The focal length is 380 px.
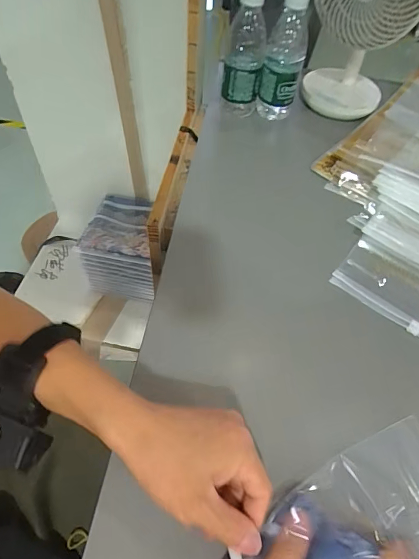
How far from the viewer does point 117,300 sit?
33.28 inches

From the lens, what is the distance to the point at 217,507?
0.265 metres

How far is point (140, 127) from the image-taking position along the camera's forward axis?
2.645 feet

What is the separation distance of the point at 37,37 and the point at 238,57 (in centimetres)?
30.2

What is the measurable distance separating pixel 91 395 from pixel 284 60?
0.534m

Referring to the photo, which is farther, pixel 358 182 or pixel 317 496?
pixel 358 182

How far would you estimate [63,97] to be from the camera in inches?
27.64

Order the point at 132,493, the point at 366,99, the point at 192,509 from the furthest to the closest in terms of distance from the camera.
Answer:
1. the point at 366,99
2. the point at 132,493
3. the point at 192,509

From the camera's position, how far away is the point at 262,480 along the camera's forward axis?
0.281 metres

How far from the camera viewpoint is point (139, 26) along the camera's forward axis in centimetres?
78.7

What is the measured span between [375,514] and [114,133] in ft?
2.453

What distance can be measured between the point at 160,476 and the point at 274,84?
1.830 feet

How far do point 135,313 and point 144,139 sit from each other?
1.267 feet

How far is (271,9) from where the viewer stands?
0.549 meters

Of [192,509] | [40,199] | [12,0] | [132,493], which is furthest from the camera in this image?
[40,199]

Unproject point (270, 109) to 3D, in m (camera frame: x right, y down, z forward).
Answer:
(0.105, -0.290, 0.641)

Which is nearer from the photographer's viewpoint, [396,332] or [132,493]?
[132,493]

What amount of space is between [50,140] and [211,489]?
773mm

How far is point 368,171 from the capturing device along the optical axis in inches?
21.38

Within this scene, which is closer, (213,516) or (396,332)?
(213,516)

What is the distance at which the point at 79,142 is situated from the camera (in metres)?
0.797

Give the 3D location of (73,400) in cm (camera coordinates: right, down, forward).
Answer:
(-9.8, 8.7, 27.6)

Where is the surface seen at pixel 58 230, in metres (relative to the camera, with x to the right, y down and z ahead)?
(-0.369, -0.119, 0.934)
